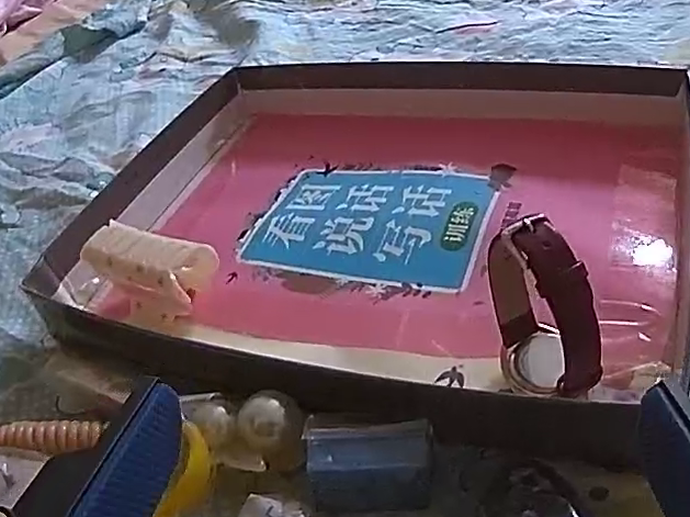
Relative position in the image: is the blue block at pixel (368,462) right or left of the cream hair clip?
right
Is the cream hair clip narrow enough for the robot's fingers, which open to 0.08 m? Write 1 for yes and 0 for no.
1
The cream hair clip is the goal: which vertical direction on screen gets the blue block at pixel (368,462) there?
up
